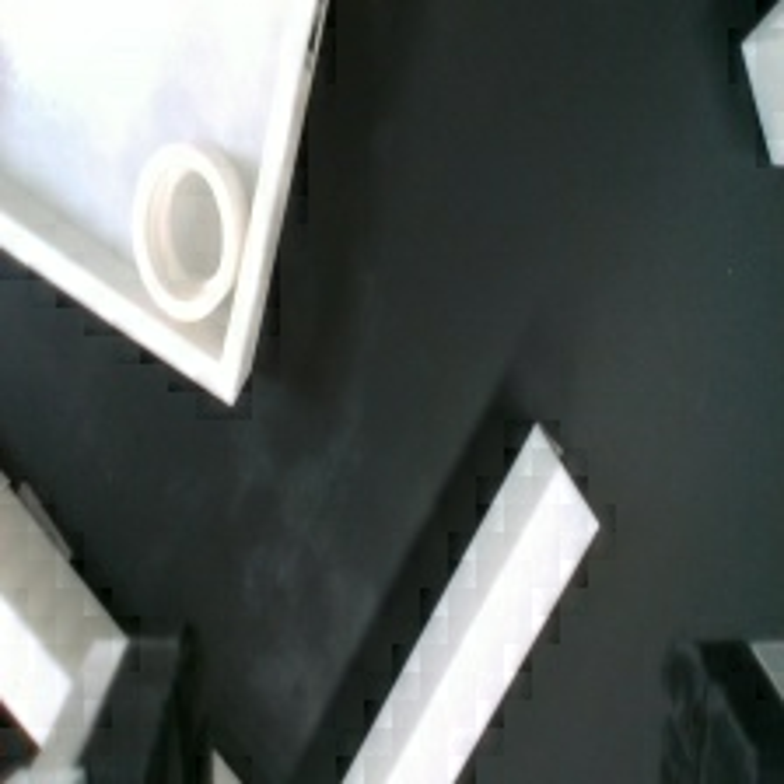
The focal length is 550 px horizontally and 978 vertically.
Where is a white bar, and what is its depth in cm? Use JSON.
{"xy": [537, 530], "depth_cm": 19.6}
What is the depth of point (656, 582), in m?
0.237
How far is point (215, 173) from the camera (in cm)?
17.8
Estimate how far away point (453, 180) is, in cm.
21.0
